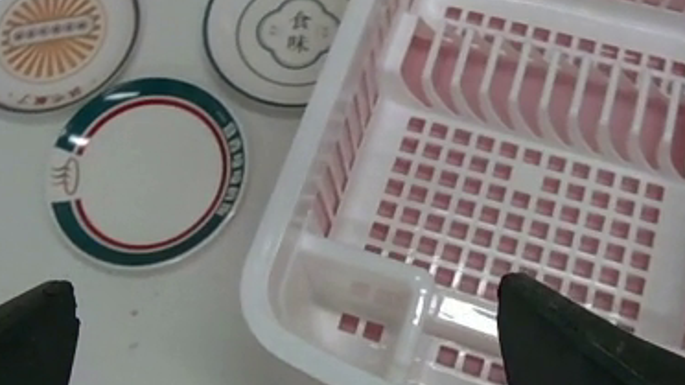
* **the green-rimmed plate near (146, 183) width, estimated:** 0.175 m
